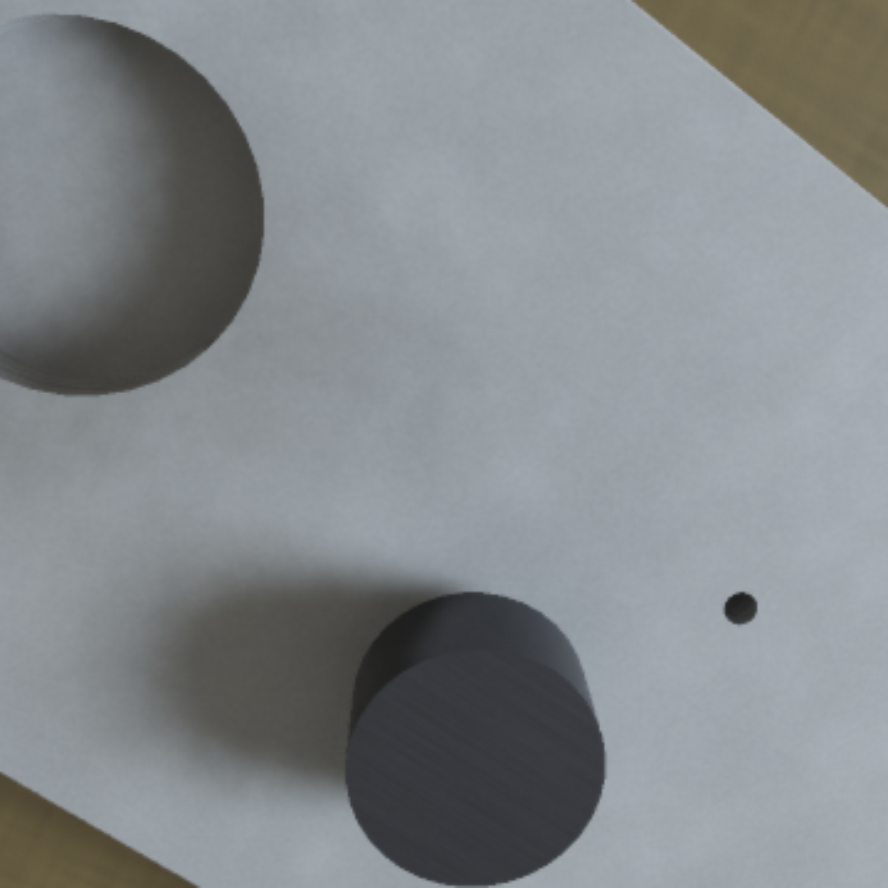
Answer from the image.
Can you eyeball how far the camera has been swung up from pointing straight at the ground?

14°.

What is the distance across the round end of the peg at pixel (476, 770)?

3.0 cm.

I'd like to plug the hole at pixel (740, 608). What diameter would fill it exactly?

0.4 cm.

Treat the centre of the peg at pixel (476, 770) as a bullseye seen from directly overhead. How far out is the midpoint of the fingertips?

3.0 cm.

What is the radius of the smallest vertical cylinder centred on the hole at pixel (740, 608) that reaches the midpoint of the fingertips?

3.7 cm.

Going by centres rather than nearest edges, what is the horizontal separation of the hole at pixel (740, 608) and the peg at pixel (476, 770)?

3.7 cm.

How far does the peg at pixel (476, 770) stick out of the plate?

1.9 cm.

